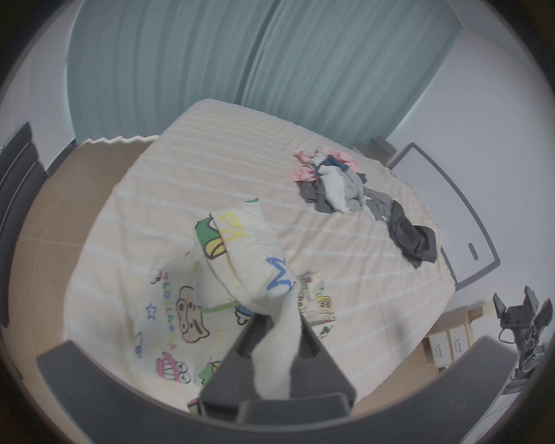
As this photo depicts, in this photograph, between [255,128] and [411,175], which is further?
[411,175]

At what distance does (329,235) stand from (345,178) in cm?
23.4

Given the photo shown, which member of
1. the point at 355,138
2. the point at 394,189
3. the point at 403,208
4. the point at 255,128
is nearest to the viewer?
the point at 255,128

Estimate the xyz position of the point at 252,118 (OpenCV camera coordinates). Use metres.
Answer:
(-0.146, -0.619, 0.782)

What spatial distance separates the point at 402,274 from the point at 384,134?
1.807m

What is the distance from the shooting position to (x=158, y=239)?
24.6 centimetres

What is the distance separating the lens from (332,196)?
0.473 meters

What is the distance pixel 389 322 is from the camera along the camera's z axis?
1.040 ft

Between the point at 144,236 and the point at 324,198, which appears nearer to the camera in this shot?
the point at 144,236

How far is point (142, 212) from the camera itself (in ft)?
0.852

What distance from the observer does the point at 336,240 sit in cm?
42.4

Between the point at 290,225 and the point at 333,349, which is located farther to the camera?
the point at 290,225

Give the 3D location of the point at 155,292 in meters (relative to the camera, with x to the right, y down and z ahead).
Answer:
(-0.176, 0.103, 0.169)

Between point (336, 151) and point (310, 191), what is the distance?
714 millimetres

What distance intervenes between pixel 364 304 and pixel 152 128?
5.718 feet

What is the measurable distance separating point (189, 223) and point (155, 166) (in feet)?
0.752

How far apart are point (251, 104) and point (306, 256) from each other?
1225mm

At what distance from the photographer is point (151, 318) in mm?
146

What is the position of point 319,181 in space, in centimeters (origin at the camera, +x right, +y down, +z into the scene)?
(14.8, -14.1, 49.8)

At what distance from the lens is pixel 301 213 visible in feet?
1.433

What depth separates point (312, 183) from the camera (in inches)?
20.12

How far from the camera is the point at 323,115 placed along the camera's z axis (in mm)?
1162

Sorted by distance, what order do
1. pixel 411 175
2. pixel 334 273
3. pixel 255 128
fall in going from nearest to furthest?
pixel 334 273 < pixel 255 128 < pixel 411 175
